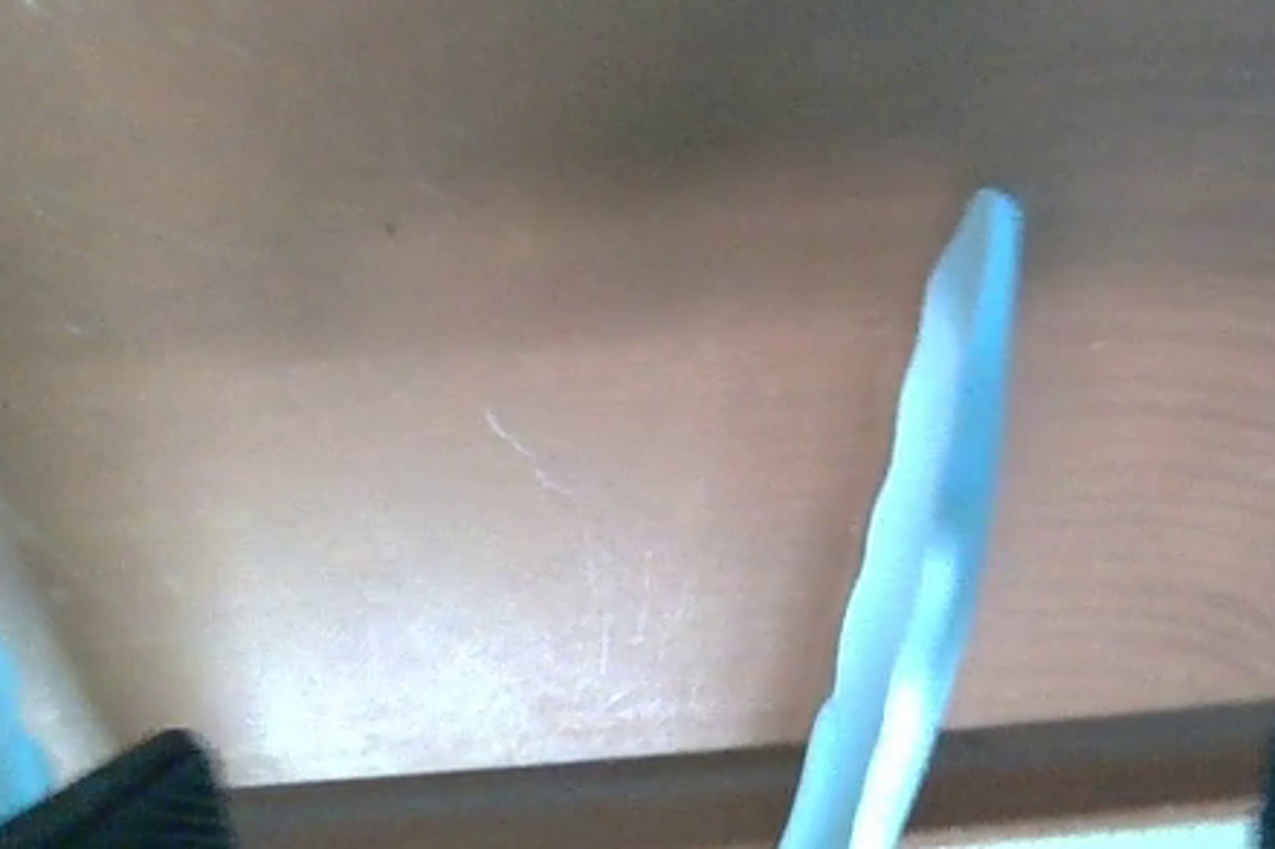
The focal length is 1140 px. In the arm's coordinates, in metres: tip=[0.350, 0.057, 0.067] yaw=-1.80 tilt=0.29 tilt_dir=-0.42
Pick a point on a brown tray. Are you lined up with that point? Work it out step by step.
Brown tray: at (389, 163)
Going straight down, the gripper lands at: (716, 569)
Error right in the image ≈ -0.038 m
Error up in the image ≈ 0.053 m
Image right, in the arm's axes = (cos(yaw), sin(yaw)) = (cos(-1.80), sin(-1.80)) = (-0.227, -0.974)
Image up, in the arm's axes = (-sin(yaw), cos(yaw)) = (0.974, -0.227)
Move = error right × image right + error up × image up = -0.038 × (-0.227, -0.974) + 0.053 × (0.974, -0.227) = (0.060, 0.025) m
New position = tip + move = (0.350, 0.057) + (0.060, 0.025) = (0.410, 0.082) m
Distance to move = √(0.060² + 0.025²) = 0.065 m
Lined up (within 0.02 m)? 0.065 ≥ 0.02, so no
